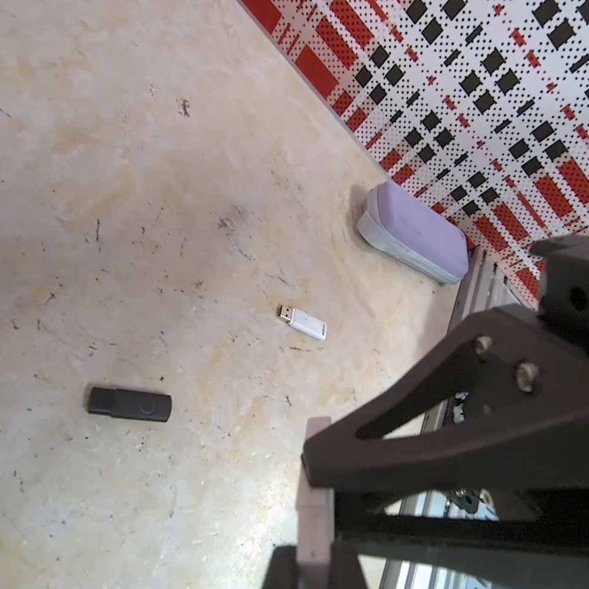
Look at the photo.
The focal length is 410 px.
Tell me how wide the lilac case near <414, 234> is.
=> 8.3 cm
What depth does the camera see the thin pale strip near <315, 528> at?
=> 9.7 cm
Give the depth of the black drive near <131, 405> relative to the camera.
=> 28.5 cm
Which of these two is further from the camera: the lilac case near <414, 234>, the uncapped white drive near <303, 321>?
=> The lilac case
